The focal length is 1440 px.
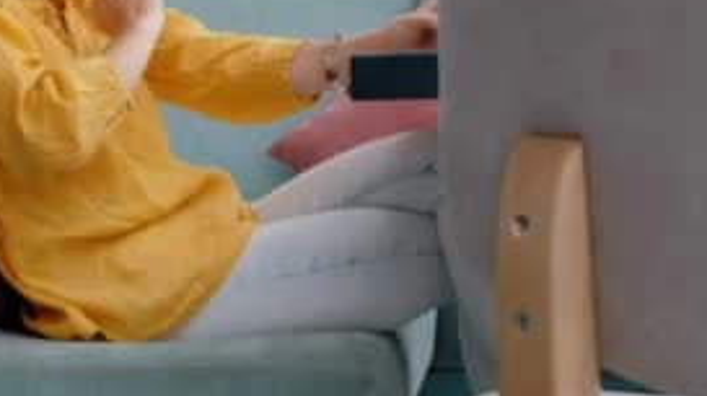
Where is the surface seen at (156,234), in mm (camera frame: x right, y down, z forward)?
(-230, 42, 1674)

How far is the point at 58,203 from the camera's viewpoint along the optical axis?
165cm

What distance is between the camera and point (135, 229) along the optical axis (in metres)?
1.68

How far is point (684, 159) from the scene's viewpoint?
0.72 metres

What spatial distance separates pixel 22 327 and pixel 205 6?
1311 millimetres

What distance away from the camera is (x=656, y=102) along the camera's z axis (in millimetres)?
711

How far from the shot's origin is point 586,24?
716 mm

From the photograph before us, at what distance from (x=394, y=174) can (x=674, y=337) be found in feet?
3.59

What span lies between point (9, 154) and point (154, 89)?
0.59 metres

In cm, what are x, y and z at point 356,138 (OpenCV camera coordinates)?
(0, -11, 256)

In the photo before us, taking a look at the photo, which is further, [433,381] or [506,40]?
[433,381]

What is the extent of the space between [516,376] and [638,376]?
6cm

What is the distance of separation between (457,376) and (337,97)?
67 cm

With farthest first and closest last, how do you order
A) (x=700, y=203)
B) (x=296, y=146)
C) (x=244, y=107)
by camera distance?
1. (x=296, y=146)
2. (x=244, y=107)
3. (x=700, y=203)

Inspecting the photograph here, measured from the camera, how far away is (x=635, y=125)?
0.72 meters

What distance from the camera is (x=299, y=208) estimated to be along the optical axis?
1.94 meters

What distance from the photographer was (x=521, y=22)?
2.42ft

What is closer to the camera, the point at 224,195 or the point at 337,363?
the point at 337,363

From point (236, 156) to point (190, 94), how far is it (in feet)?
2.19

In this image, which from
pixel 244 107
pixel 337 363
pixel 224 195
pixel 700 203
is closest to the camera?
pixel 700 203

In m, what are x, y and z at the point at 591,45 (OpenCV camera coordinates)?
(0.12, -0.08, 0.72)

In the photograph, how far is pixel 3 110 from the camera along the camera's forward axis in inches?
60.0
